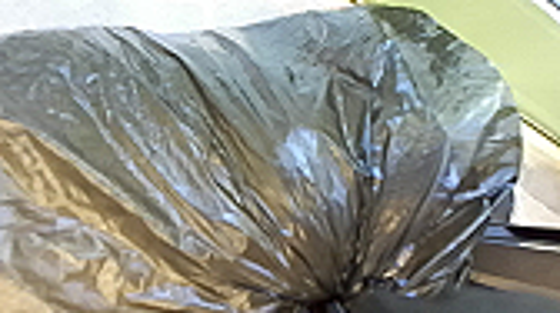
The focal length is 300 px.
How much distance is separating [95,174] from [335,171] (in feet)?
0.33

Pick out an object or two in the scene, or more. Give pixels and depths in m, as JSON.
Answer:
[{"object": "trash bag", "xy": [275, 168], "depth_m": 0.125}]

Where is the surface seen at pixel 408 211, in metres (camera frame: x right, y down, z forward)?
(0.052, 0.022, 0.123)

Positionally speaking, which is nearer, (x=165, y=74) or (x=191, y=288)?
(x=191, y=288)

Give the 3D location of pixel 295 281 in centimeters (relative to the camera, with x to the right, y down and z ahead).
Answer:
(0.6, 4.9, 11.9)

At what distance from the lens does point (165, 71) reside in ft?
0.48

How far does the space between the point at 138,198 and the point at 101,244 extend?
23mm

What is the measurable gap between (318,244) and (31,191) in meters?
0.12

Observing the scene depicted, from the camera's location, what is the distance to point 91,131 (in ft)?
0.44

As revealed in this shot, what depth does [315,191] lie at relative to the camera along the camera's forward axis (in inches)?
4.81

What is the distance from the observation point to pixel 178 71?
147 millimetres

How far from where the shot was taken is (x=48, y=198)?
0.411 feet

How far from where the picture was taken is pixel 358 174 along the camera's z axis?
0.406ft

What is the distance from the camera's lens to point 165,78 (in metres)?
0.14

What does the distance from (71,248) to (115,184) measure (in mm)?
30

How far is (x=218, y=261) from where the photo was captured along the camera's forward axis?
118 millimetres
